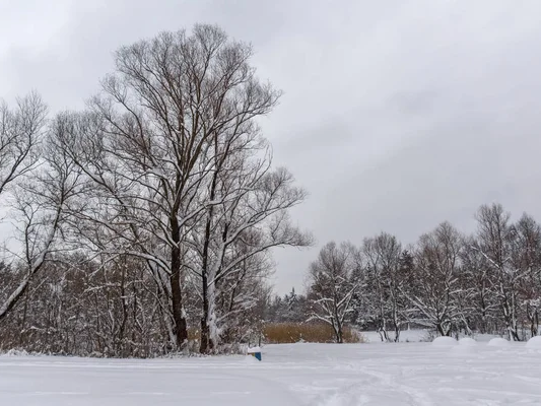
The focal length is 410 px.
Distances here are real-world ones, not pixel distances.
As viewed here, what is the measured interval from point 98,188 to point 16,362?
23.9 feet

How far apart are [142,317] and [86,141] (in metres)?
8.85

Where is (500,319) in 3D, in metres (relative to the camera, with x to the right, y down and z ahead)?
(22.29, 11.25, 39.67)

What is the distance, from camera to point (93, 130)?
47.5 ft

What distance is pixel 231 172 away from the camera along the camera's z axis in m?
16.5

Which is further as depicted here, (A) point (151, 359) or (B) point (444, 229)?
(B) point (444, 229)

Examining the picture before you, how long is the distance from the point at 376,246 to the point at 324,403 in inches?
1703

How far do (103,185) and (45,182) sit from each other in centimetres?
242

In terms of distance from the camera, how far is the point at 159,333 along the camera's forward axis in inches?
675

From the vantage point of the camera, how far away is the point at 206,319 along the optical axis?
49.5 feet

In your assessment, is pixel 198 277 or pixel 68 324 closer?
pixel 198 277

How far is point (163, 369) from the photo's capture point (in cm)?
752

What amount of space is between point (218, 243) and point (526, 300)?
26223 millimetres

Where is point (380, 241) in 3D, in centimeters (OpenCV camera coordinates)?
(1249, 434, 4661)

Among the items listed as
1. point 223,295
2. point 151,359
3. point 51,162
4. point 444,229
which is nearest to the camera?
point 151,359

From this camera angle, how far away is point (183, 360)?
10.6m

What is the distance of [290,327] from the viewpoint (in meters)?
36.9

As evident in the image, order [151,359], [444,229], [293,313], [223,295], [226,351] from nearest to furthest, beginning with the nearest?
[151,359] < [226,351] < [223,295] < [444,229] < [293,313]

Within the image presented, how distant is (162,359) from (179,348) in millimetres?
2463

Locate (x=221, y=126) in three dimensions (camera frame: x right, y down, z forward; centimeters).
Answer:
(-183, -288, 1530)

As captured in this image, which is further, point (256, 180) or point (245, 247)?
point (245, 247)

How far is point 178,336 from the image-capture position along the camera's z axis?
13965 millimetres

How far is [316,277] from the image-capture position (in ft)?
143
